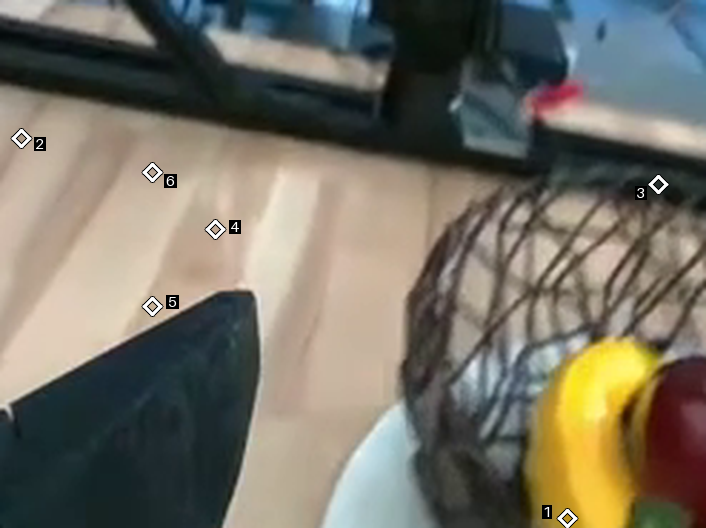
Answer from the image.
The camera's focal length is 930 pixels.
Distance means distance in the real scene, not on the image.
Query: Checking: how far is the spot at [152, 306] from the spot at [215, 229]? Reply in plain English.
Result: roughly 8.1 cm
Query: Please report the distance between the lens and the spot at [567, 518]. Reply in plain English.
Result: It's 33.4 cm away.
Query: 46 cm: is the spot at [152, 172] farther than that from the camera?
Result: yes
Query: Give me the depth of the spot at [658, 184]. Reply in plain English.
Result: I'd say 66.0 cm.
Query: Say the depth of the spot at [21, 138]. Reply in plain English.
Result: About 59.5 cm from the camera.
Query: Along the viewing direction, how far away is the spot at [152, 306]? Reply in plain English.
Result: The spot at [152, 306] sits about 47.2 cm away.
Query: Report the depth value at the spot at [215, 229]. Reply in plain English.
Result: 53.9 cm or so.
